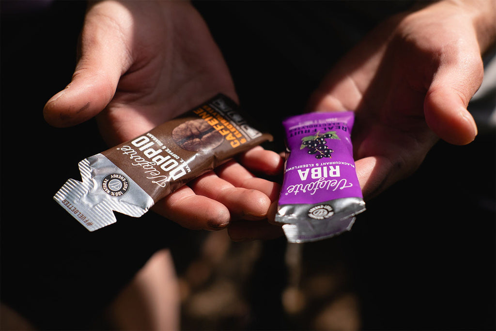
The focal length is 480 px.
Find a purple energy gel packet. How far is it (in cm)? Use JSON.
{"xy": [318, 177], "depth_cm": 26.4}
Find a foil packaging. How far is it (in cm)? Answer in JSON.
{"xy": [158, 163], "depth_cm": 27.6}
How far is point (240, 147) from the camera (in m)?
0.301
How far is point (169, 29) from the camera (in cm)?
34.7
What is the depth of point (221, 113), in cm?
32.0
